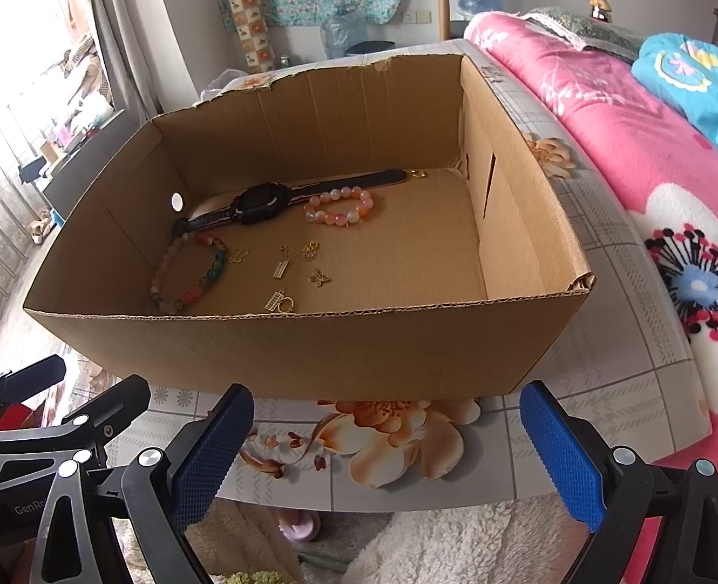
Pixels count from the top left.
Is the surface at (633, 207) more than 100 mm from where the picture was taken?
Yes

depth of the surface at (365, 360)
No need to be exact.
About 118 mm.

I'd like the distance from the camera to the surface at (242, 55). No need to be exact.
Approximately 1619 mm.

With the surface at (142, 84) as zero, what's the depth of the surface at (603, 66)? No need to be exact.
Estimated -872 mm.

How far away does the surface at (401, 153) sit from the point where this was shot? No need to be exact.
278 mm.

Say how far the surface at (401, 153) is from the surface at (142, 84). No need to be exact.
Roughly 1889 mm in a straight line.

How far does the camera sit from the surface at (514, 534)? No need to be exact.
Close to 144 mm.

